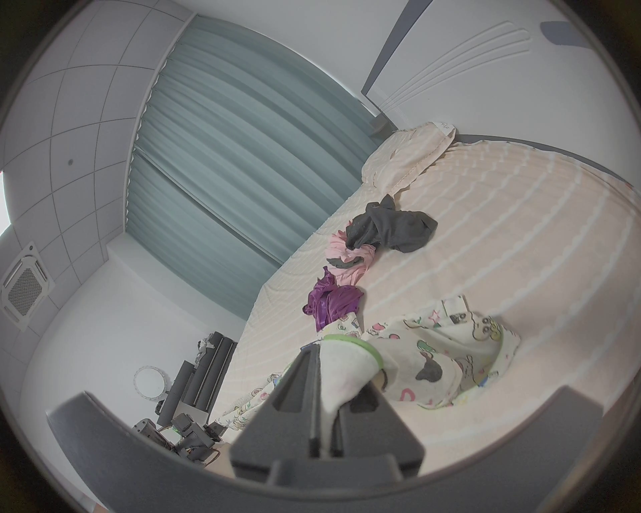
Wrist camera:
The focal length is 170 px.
the surface at <434, 263> vs the surface at <405, 262> farther ... surface at <405, 262>
which farther the surface at <163, 295> or the surface at <275, 180> ... surface at <163, 295>
nearest to cam (the surface at <331, 104>|the surface at <209, 158>) ... surface at <331, 104>
distance camera to the surface at <473, 251> (millimetres) ... 282
